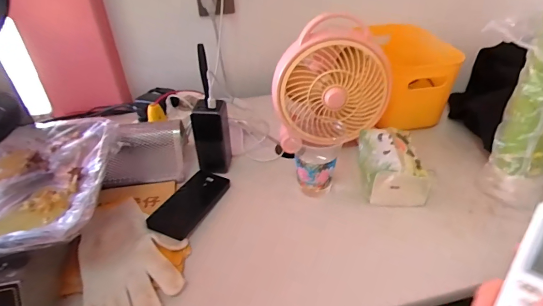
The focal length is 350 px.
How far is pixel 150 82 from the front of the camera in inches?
39.94

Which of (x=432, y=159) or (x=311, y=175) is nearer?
(x=311, y=175)

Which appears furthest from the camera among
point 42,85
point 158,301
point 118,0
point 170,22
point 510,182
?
point 170,22

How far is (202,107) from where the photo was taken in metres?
0.598

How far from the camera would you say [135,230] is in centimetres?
52.2

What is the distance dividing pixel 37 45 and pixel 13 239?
1.389ft

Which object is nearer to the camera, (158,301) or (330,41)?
(158,301)

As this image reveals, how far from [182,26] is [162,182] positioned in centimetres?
64.7

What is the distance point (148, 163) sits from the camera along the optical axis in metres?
0.651

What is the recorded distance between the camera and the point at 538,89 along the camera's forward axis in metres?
0.463

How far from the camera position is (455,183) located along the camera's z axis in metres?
0.592

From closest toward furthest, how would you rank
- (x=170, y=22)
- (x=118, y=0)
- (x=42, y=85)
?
(x=42, y=85) → (x=118, y=0) → (x=170, y=22)

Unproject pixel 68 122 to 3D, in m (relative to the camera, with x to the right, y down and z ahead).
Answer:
(-0.341, -0.051, 0.589)

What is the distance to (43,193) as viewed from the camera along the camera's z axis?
1.469ft

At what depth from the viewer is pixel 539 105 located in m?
0.469

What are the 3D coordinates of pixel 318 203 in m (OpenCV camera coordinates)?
(0.080, 0.085, 0.591)

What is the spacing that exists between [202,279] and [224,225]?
0.092 meters

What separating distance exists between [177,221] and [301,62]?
32.8 centimetres

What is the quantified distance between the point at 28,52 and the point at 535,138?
853 mm

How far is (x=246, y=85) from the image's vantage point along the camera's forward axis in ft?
3.242

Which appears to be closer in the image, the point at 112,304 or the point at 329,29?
the point at 112,304

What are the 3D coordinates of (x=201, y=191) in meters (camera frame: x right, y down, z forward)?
(-0.119, 0.064, 0.593)

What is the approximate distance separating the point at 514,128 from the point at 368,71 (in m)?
0.233
